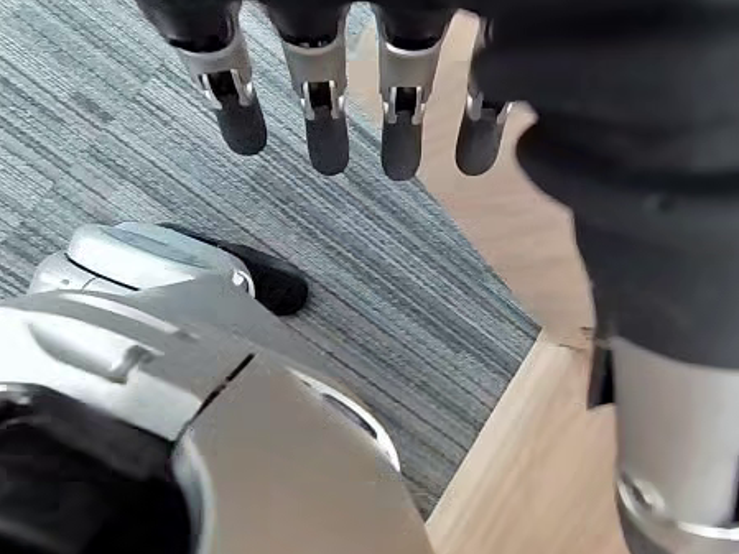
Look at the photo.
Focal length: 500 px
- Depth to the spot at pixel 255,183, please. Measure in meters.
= 0.593
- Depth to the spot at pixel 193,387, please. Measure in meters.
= 0.113
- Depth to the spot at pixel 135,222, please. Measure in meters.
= 0.559
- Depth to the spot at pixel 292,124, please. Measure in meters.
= 0.607
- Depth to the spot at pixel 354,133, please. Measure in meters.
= 0.626
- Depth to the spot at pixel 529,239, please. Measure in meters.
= 0.488
